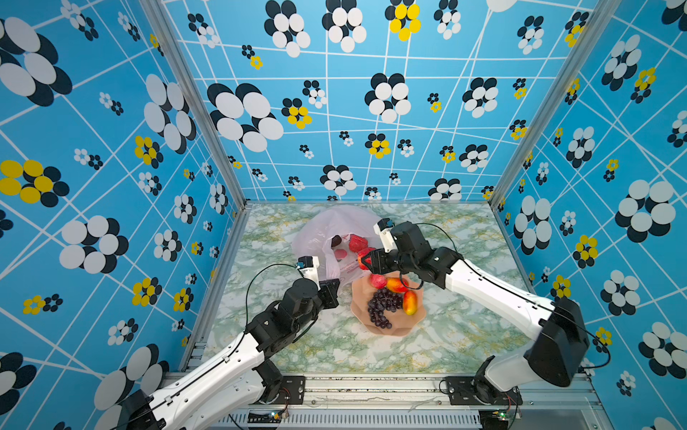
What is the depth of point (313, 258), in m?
0.69
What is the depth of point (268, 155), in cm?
108.3
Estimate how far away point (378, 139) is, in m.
1.03
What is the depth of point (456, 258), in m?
0.57
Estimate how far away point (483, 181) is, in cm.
117.7
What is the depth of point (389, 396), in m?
0.75
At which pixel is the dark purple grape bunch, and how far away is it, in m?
(380, 302), 0.864 m
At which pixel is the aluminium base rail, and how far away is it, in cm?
(367, 402), 73.6 cm
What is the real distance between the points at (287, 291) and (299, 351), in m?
0.37
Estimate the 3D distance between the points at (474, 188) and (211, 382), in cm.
119.0
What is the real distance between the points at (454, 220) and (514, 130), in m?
0.41
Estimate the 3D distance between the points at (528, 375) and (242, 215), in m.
1.17
